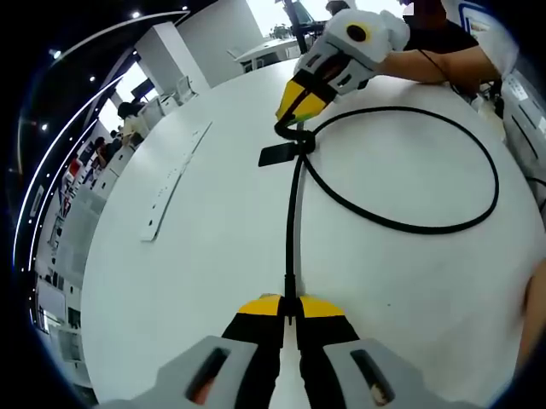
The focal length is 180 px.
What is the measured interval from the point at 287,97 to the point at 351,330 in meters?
0.201

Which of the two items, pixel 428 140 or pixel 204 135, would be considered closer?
pixel 428 140

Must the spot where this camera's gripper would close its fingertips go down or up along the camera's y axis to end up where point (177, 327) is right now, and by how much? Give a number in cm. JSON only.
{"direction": "down", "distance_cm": 7.6}

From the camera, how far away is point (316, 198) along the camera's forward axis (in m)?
0.165

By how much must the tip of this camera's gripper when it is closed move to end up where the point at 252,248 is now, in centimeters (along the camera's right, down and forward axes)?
(-2.9, -1.5, 3.5)

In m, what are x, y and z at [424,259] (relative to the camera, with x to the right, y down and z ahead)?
(0.107, 0.039, 0.106)

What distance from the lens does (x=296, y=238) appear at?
0.496 feet

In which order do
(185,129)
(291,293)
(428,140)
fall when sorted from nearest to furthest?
(291,293), (428,140), (185,129)

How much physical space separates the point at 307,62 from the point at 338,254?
0.205 m

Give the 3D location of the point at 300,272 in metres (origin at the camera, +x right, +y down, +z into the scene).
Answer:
(0.010, 0.049, 0.135)

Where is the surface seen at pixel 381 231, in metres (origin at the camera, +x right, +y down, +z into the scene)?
(0.076, 0.018, 0.130)

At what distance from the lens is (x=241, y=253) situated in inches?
6.27

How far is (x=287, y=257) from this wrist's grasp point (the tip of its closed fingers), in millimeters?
18

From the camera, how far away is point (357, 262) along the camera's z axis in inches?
4.93

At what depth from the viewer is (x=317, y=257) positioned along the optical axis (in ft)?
0.449

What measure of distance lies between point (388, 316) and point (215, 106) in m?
0.569

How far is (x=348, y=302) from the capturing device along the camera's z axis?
11.2cm

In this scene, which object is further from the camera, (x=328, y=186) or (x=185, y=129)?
(x=185, y=129)

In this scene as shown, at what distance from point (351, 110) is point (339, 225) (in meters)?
0.186

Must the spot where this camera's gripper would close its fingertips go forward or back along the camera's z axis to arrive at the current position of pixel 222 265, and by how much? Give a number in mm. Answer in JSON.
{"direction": "forward", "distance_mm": 34}

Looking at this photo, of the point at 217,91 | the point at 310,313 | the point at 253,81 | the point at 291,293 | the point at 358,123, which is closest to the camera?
the point at 310,313

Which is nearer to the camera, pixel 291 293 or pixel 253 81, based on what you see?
pixel 291 293

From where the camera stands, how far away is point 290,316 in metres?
0.106

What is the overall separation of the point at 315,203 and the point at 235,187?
0.099 meters

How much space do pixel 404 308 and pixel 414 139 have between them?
18.5 centimetres

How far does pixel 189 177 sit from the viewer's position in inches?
10.15

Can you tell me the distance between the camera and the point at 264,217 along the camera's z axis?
0.172 meters
